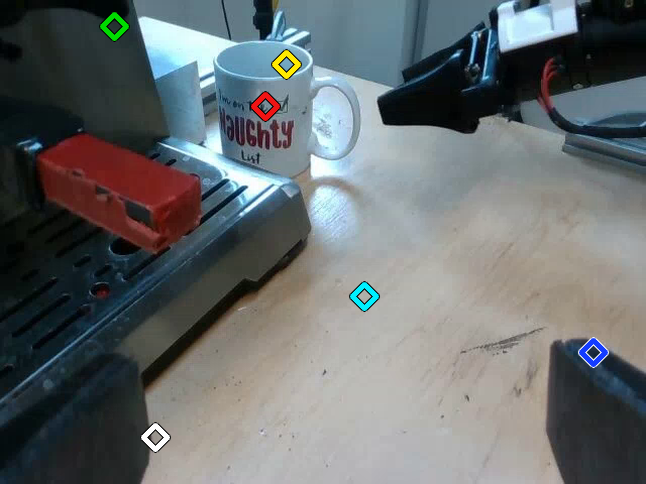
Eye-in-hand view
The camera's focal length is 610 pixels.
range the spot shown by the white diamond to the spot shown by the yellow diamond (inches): 13.5
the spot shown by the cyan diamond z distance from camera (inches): 16.5
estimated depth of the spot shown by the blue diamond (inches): 4.2
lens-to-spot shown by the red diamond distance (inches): 19.2
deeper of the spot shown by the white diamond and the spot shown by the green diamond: spot shown by the green diamond
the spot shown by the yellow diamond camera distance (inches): 21.2
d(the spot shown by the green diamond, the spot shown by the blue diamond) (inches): 14.8
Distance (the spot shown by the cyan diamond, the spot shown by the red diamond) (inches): 7.0
